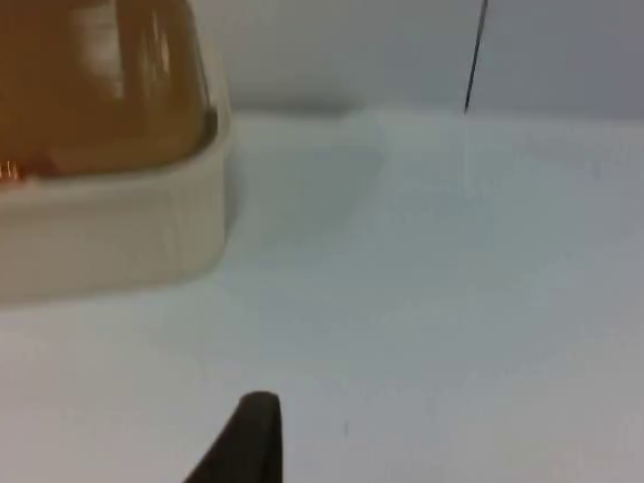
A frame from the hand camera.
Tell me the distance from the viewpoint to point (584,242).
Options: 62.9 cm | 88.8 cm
62.9 cm

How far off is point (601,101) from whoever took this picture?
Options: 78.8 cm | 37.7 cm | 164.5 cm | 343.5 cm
78.8 cm

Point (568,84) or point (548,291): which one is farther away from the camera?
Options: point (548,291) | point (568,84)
point (568,84)

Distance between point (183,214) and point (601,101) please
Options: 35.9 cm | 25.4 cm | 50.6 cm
50.6 cm

